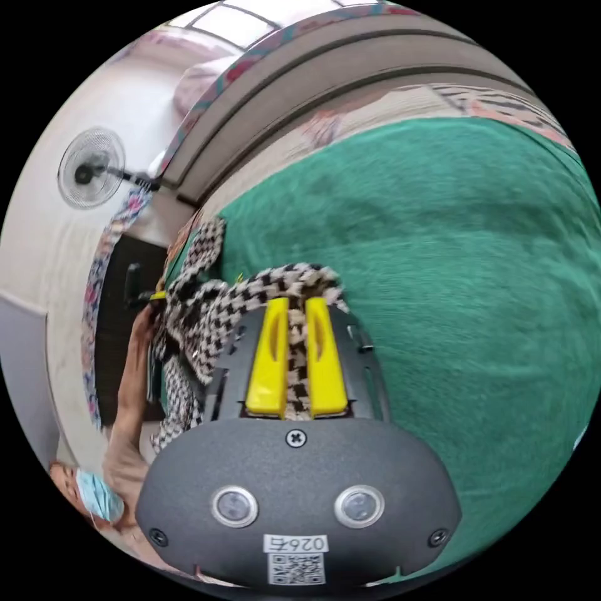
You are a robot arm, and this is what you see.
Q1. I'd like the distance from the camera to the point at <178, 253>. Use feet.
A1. The camera is 4.4 ft from the point at <178, 253>.

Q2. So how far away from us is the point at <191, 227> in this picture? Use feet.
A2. It's 4.3 ft away.

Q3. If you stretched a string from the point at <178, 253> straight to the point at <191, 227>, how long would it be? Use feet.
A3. My estimate is 0.9 ft.

